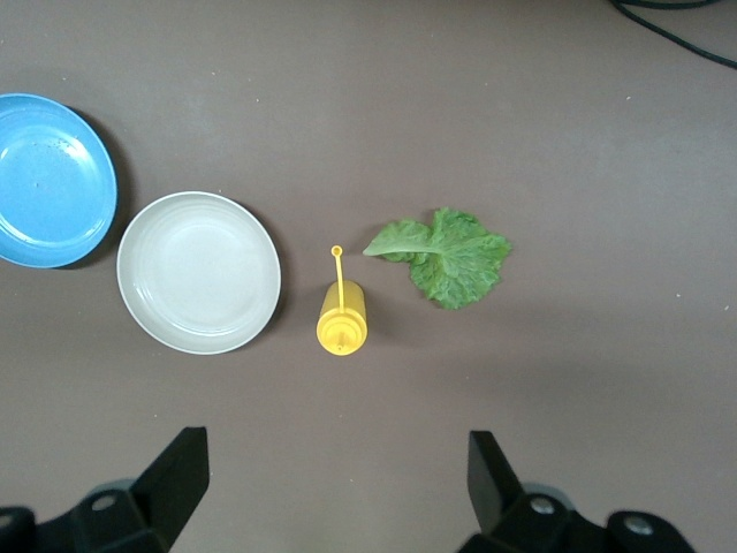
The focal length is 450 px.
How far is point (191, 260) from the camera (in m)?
0.548
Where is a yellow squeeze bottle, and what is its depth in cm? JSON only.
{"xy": [341, 323], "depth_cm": 41.1}
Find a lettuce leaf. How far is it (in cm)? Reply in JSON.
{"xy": [454, 256], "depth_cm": 53.1}
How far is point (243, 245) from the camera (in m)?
0.543
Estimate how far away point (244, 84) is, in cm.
51.4
